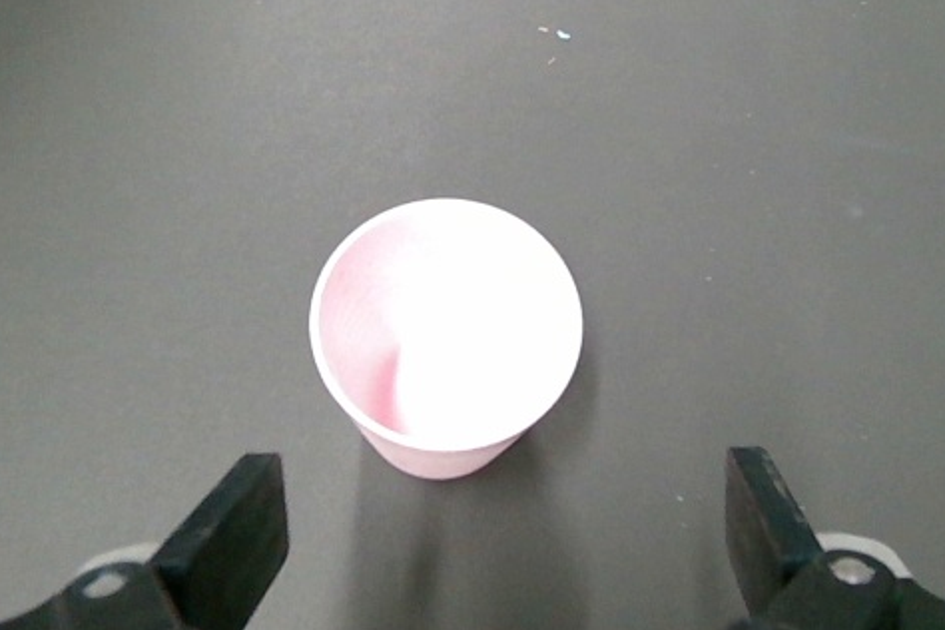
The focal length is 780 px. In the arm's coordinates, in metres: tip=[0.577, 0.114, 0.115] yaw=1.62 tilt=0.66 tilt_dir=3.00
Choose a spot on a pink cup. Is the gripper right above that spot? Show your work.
Pink cup: pixel (407, 367)
Spot straight below the gripper: (483, 571)
Gap right in the image ≈ -0.031 m
Gap up in the image ≈ 0.069 m
Image right, in the arm's axes = (cos(yaw), sin(yaw)) = (cos(1.62), sin(1.62)) = (-0.049, 0.999)
Image up, in the arm's axes = (-sin(yaw), cos(yaw)) = (-0.999, -0.049)
Move = gap right · image right + gap up · image up = -0.031 · (-0.049, 0.999) + 0.069 · (-0.999, -0.049) = (-0.067, -0.034) m
Target = tip + move = (0.577, 0.114) + (-0.067, -0.034) = (0.510, 0.080) m
Distance to move = √((-0.067)² + (-0.034)²) = 0.075 m
Lined up (within 0.02 m)? 0.075 ≥ 0.02, so no
